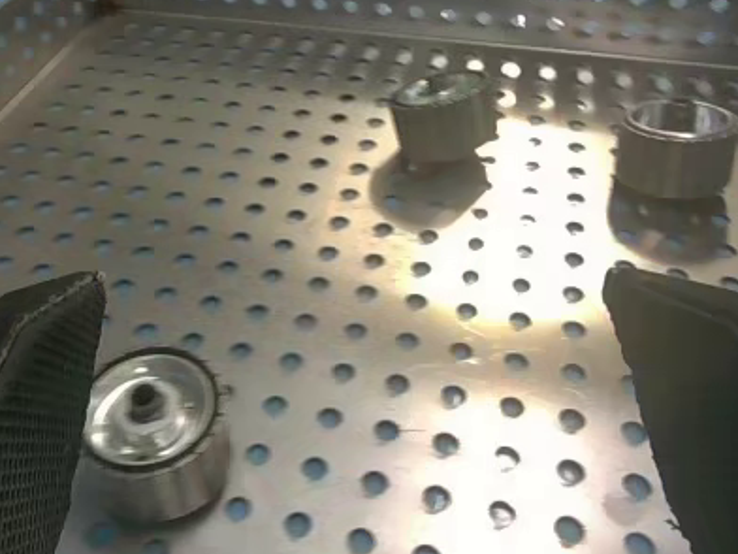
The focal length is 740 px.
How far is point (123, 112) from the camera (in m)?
0.310
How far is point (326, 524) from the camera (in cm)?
17.1
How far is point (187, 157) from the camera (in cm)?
28.2
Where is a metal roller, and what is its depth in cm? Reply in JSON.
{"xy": [674, 142], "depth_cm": 23.0}
